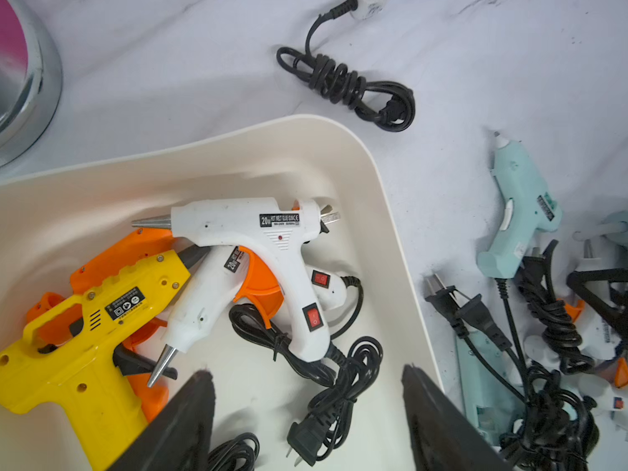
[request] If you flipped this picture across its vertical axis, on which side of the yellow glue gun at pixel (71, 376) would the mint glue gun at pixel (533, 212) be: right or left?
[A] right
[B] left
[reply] [B]
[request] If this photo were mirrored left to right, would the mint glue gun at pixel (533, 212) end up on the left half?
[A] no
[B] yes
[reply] [B]
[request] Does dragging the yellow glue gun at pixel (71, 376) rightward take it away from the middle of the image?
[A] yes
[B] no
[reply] [B]
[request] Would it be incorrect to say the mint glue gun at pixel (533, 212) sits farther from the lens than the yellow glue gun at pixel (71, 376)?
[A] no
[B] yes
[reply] [A]
